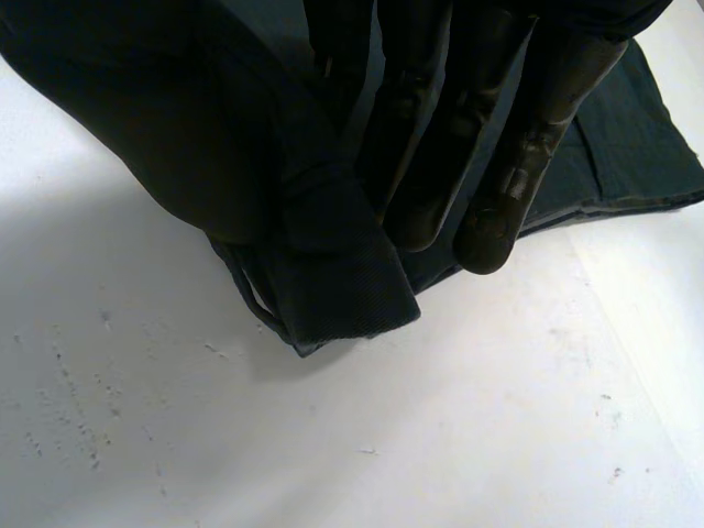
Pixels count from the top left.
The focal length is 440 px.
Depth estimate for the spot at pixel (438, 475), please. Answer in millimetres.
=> The depth is 158 millimetres.
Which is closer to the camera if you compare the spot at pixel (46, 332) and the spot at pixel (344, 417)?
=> The spot at pixel (46, 332) is closest.
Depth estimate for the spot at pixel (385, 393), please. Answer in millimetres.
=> Looks like 159 millimetres.
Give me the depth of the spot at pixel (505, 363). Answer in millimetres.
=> 191 millimetres or so.
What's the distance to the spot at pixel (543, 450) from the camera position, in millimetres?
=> About 186 millimetres.
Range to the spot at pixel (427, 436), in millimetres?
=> Roughly 161 millimetres.
